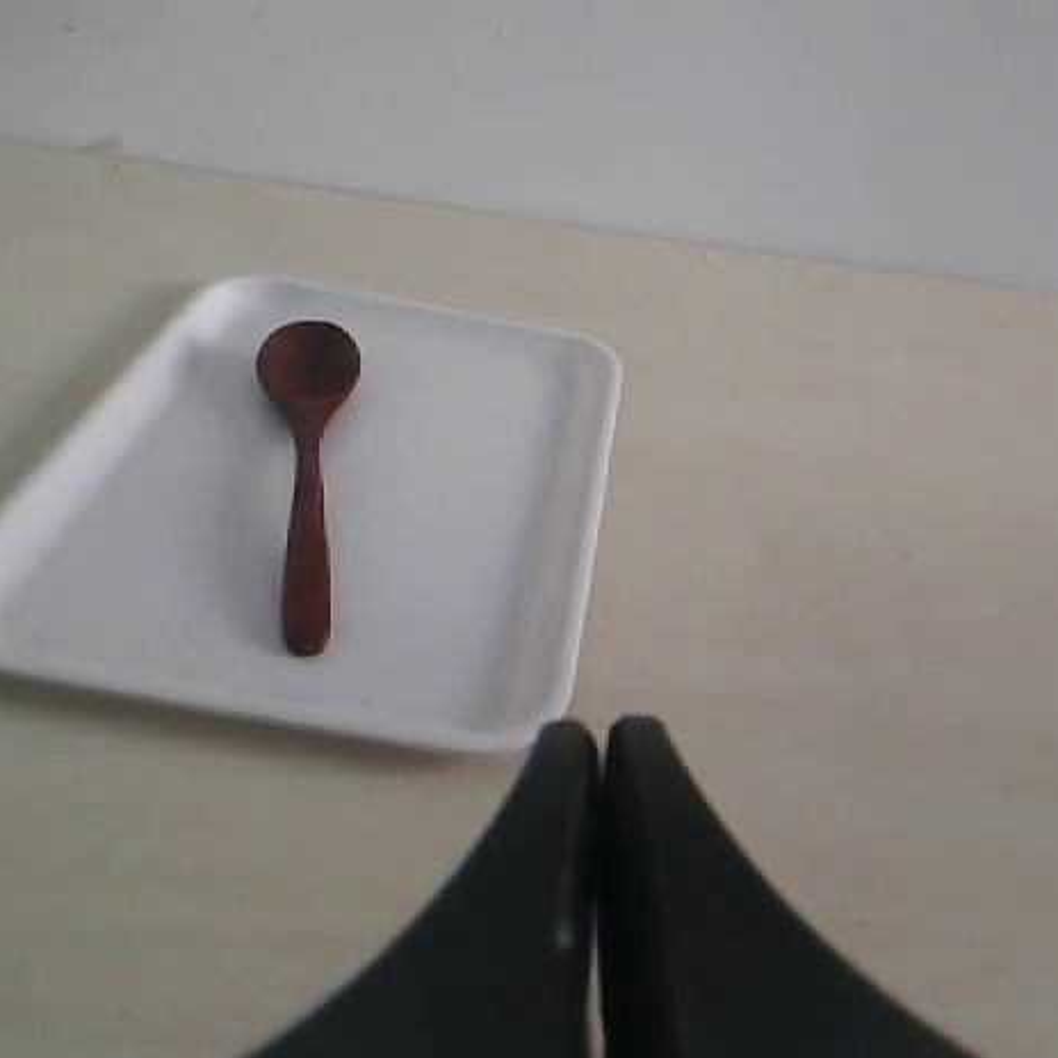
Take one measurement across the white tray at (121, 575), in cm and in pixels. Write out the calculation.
Physical size ≈ 19.8 cm
Opposite edges: (45, 459), (591, 557)
Apparent size = √((591 - 45)² + (557 - 459)²) = 555 px
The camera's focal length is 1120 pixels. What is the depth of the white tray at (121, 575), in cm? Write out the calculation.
Depth = focal length · physical size / apparent size = 1120 · 19.8 / 555 = 40.0 cm
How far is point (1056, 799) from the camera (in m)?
0.364
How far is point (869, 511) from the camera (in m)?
0.480
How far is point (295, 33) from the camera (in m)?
0.600
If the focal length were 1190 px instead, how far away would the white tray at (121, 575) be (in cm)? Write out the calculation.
Depth = focal length · physical size / apparent size = 1190 · 19.8 / 555 = 42.5 cm
